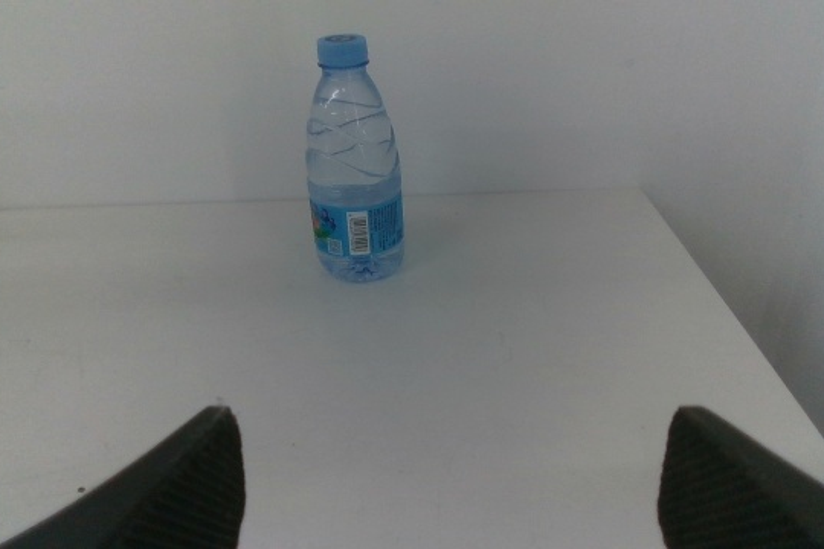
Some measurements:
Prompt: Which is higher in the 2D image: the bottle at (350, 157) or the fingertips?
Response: the bottle at (350, 157)

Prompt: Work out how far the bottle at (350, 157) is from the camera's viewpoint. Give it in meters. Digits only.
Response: 0.461

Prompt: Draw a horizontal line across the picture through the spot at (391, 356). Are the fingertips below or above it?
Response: below

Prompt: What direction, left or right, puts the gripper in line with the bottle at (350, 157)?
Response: left

